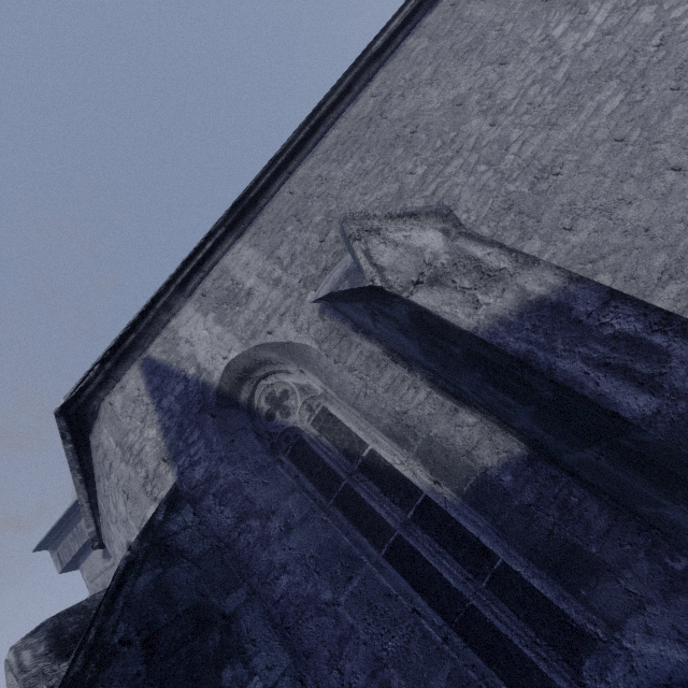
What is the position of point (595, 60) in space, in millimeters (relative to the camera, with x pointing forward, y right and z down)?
(3387, 2471, -2789)

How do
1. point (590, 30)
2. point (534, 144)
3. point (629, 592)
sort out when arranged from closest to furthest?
point (629, 592), point (534, 144), point (590, 30)

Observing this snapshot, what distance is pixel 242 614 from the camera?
251cm

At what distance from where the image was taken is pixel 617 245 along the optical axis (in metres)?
2.70

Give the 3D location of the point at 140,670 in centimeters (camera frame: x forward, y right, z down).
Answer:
(202, -120, 192)

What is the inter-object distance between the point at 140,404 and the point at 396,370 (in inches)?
112

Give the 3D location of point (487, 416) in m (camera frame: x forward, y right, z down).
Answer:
(2.58, 1.08, 0.54)

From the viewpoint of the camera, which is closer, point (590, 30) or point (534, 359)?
point (534, 359)

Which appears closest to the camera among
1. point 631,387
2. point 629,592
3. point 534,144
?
point 631,387

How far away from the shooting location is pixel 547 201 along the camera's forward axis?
3029 millimetres

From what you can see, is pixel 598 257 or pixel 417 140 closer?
pixel 598 257

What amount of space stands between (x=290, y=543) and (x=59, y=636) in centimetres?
148

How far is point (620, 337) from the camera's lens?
1.43 meters

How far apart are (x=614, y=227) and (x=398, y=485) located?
2725mm

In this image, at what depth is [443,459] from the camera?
104 inches

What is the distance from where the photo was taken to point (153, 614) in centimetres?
228

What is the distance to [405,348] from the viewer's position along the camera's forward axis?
2725 mm

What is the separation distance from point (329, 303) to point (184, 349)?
5.98 feet

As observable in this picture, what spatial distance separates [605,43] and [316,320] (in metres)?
3.98

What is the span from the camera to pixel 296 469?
10.6 feet

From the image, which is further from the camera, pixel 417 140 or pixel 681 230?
pixel 417 140

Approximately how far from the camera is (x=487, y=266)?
175 cm

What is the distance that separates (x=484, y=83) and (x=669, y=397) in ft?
12.9
